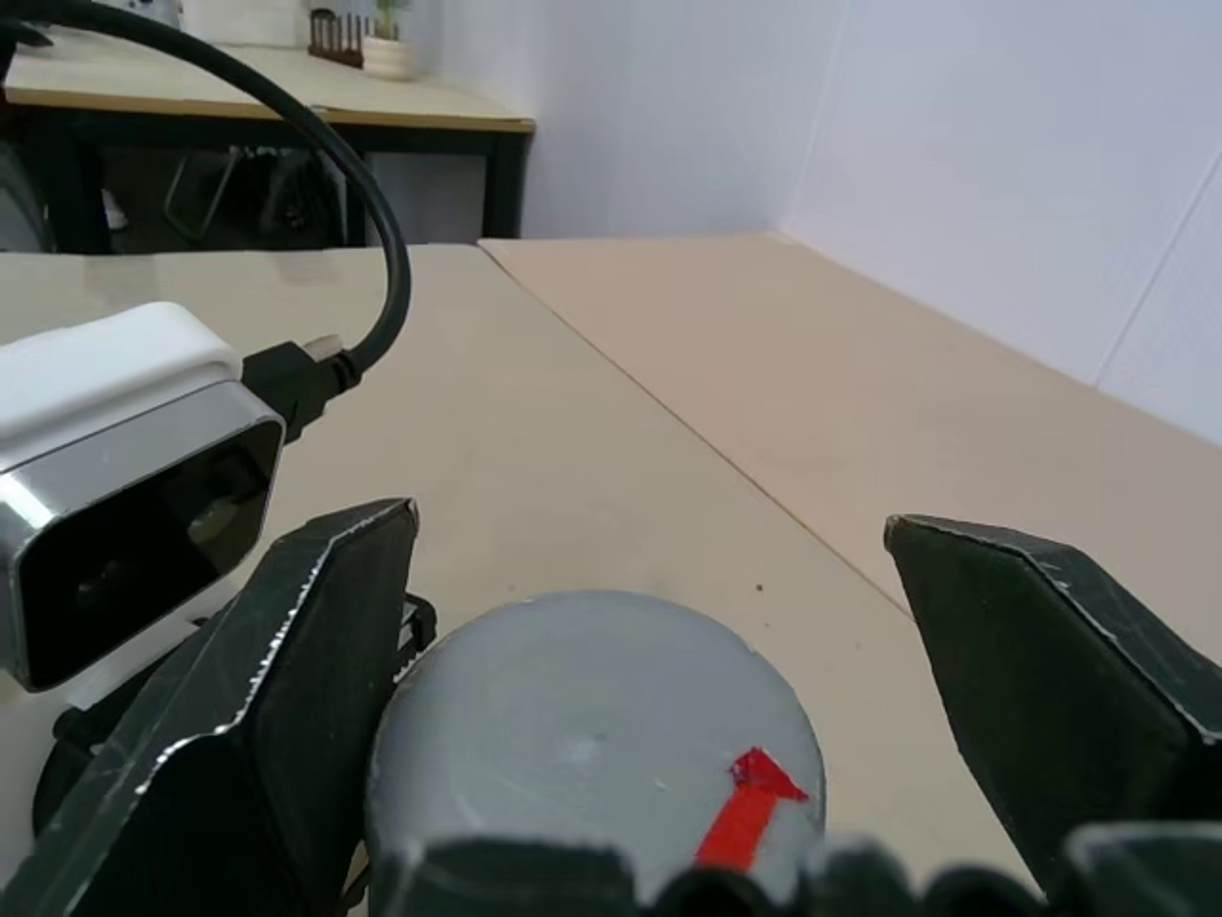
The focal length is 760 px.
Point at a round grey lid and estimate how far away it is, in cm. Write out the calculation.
Pixel: (575, 717)
Edges: (386, 711), (821, 775)
Size in pixels = √((821 − 386)² + (775 − 711)²) = 440 px
Physical size ≈ 4.5 cm
Distance = focal length × physical size ÷ size in pixels = 760 × 4.5 ÷ 440 = 7.8 cm
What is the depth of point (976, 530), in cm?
8.5
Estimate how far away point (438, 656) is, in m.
0.080
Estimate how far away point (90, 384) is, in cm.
10.7
